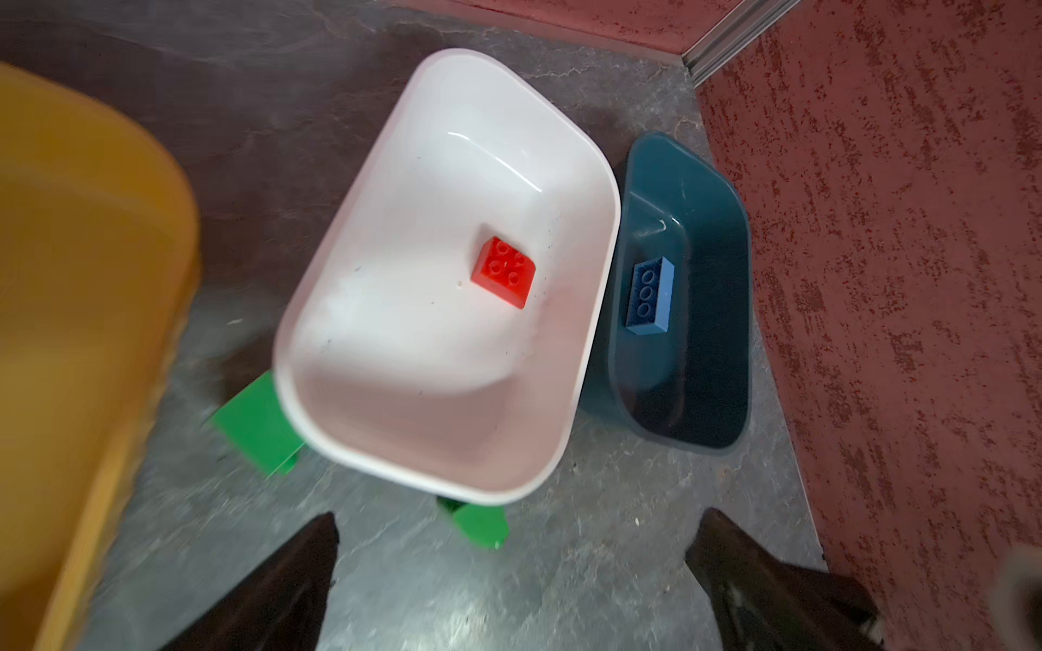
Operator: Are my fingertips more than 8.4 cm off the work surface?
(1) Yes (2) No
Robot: (1)
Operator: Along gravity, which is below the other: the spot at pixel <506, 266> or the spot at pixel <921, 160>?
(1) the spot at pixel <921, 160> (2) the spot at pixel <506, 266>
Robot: (2)
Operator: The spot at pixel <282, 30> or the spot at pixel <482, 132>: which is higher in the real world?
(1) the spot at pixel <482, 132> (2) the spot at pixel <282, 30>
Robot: (1)
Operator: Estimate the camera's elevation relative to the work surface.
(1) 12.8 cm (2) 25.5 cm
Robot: (2)
